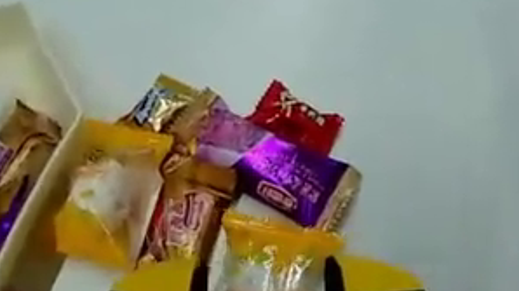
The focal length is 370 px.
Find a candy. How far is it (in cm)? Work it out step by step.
Location: (281, 112)
Opposite edges: (262, 99), (335, 140)
Apparent size = √((335 - 262)² + (140 - 99)²) = 84 px
Actual size ≈ 4.2 cm
Depth = focal length · actual size / apparent size = 370 · 4.2 / 84 = 18.5 cm
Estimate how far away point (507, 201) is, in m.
0.162
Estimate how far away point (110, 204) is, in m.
0.142
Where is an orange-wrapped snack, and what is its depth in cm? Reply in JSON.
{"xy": [274, 260], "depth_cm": 13.5}
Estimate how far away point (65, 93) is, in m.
0.157
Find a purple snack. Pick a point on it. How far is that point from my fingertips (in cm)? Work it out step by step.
Where the fingertips would meet: pixel (256, 239), depth ≈ 12.4 cm
Purple snack: pixel (300, 182), depth ≈ 15.5 cm
Ahead = object depth - fingertip depth = 15.5 - 12.4 = 3.1 cm
Right of the fingertips ≈ 1.9 cm
Down from the fingertips ≈ -1.4 cm
Distance = √(ahead² + right² + down²) = √(3.1² + 1.9² + (-1.4)²) = 3.9 cm
